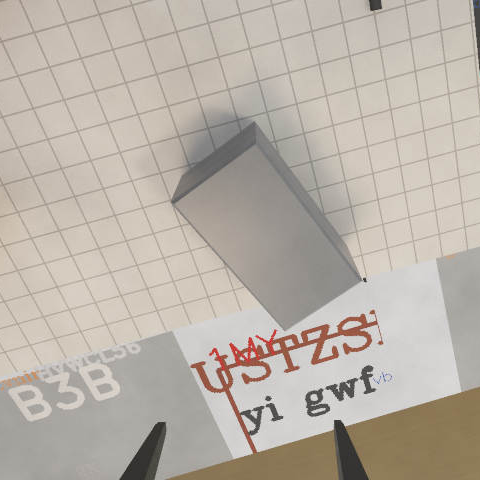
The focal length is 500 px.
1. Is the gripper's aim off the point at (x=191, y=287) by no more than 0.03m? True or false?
false
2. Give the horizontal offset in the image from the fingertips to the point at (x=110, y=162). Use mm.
For the point at (x=110, y=162): 84mm left.
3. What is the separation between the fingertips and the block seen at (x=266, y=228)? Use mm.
The block seen at (x=266, y=228) is 113mm away.
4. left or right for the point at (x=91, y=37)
I'm going with left.
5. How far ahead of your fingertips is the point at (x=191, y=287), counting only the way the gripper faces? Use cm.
Roughly 15.8cm ahead of the tips.
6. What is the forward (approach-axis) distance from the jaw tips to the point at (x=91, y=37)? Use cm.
Something like 15.3cm.
